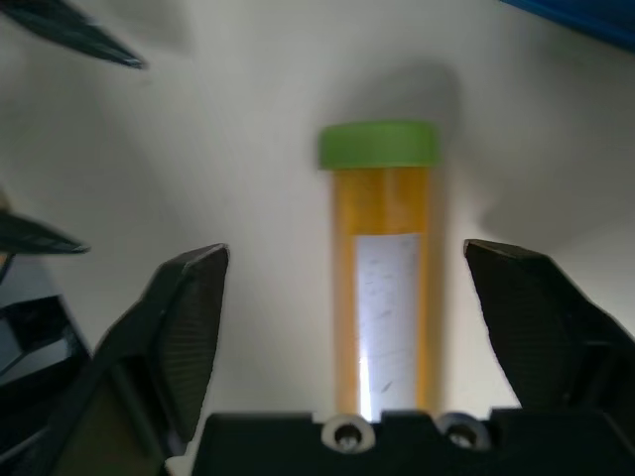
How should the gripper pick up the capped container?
Close the jaws gently on both sides of its body, below the cap, without squeezing too hard.

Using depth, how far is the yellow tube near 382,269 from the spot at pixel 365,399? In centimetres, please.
In the real scene, the yellow tube near 382,269 and the spot at pixel 365,399 are separated by 4.0 cm, point to point.

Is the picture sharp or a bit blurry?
It is a bit soft and blurry, with grainy, fairly dim lighting.

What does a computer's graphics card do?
It processes and produces the images that are shown on the screen.

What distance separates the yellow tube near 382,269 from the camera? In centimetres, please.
The estimated depth of the yellow tube near 382,269 from the camera is 10.9 cm.

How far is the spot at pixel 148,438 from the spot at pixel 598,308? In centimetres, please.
Taking depth into account, the spot at pixel 148,438 and the spot at pixel 598,308 are 8.1 cm apart.

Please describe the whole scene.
An orange tube with a green cap and a pale label lies on a light surface between the dark jaws of a gripper. Dark pointed shapes come in from the left edge, and part of something blue shows in the top right corner.

